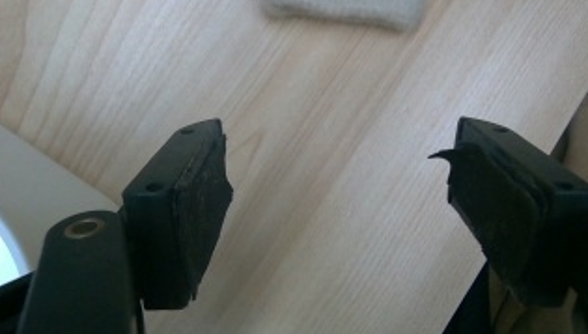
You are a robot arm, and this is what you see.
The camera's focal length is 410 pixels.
The camera sees the spot at (62,204) at a depth of 159 millimeters.
The camera sees the spot at (525,133) at a depth of 194 millimeters.
The camera sees the spot at (144,8) at a depth of 190 millimeters.
The camera sees the spot at (0,299) at a depth of 68 millimeters.
The camera sees the spot at (357,208) at a depth of 191 millimeters.
The camera sees the spot at (79,101) at a depth of 188 millimeters.
The vector from the spot at (357,208) to the spot at (0,299) has a length of 146 millimeters.
The camera depth at the spot at (280,273) is 189 millimeters.
